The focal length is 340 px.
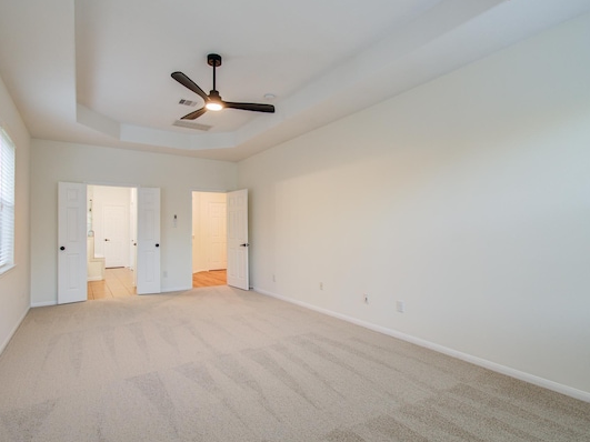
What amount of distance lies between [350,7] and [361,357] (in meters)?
3.14

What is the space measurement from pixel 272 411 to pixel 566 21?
3649 mm

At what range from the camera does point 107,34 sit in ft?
10.00

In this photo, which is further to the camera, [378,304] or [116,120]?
[116,120]

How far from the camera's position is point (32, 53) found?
2.87m

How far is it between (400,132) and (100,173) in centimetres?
518

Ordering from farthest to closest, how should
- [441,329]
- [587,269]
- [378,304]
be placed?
[378,304], [441,329], [587,269]

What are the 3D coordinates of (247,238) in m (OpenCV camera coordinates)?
(-0.97, 0.35, 6.82)

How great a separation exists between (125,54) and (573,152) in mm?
4116

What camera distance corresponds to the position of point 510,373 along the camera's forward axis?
2.98 m

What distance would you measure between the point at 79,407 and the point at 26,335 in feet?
7.31

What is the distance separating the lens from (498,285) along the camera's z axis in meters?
3.10

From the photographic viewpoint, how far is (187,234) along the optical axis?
6875 mm

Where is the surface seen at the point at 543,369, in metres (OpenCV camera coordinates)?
(2.00, 1.19, 2.81)

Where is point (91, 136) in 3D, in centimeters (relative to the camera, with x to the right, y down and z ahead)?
(-329, -137, 535)

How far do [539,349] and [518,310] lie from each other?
1.05 ft

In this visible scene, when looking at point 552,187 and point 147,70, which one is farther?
point 147,70

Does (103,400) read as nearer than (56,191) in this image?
Yes

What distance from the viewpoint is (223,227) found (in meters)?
10.0

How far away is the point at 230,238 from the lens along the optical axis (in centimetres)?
732

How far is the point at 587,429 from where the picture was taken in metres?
2.25

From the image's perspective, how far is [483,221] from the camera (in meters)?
3.20

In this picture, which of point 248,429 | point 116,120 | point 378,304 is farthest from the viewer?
point 116,120
